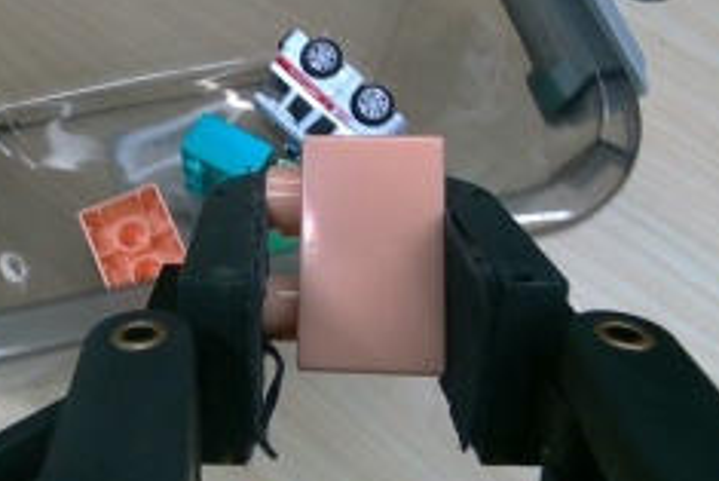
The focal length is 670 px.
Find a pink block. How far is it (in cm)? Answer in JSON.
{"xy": [371, 323], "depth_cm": 9.1}
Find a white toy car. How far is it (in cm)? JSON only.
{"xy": [316, 99], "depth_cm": 26.5}
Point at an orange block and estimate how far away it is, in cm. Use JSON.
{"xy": [126, 225], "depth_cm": 25.4}
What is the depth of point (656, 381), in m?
0.063
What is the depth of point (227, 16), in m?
0.327
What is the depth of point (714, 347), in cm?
27.5
